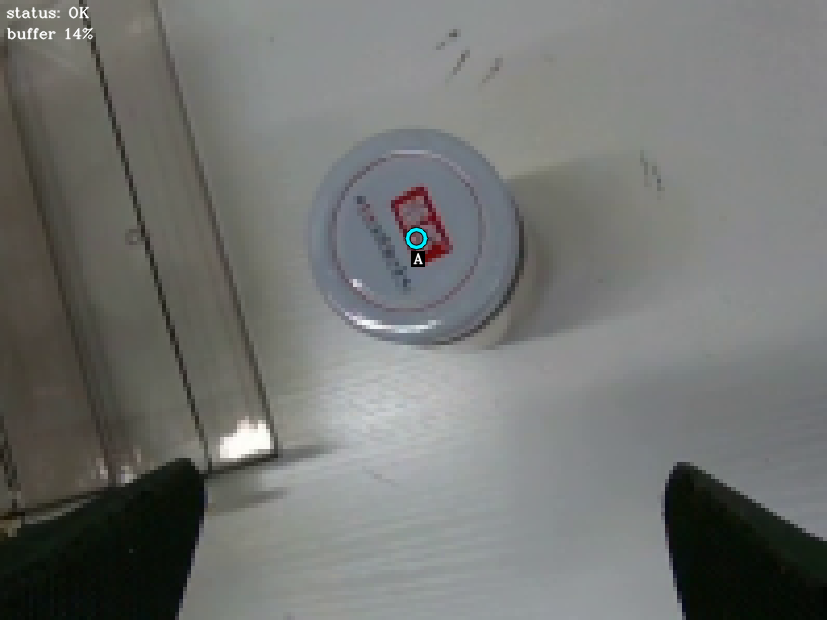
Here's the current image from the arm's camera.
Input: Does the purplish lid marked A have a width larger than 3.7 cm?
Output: Yep
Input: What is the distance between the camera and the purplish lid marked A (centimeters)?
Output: 22 cm
